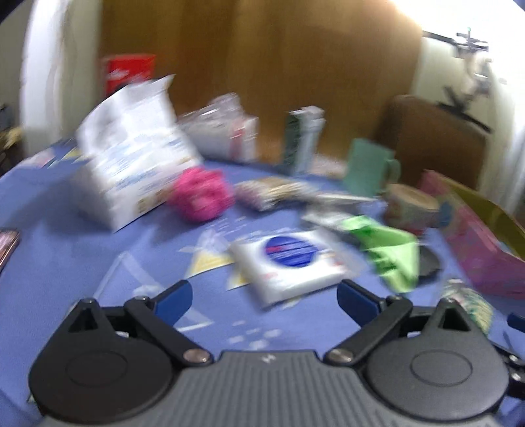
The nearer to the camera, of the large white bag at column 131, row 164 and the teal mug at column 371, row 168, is the large white bag.
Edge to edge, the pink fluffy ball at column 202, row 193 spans 0.062 m.
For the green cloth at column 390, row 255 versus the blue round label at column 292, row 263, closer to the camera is the blue round label.
